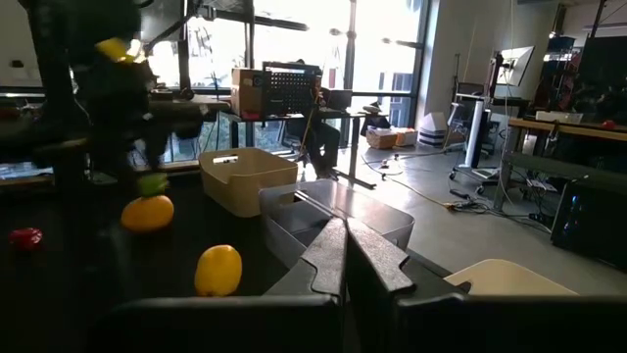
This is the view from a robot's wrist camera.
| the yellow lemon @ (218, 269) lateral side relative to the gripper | left |
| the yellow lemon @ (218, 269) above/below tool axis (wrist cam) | down by 16.1 centimetres |
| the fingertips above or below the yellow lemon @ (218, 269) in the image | above |
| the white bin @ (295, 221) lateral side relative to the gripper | left |
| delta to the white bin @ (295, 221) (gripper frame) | left by 4.9 centimetres, down by 19.0 centimetres, forward by 36.1 centimetres |
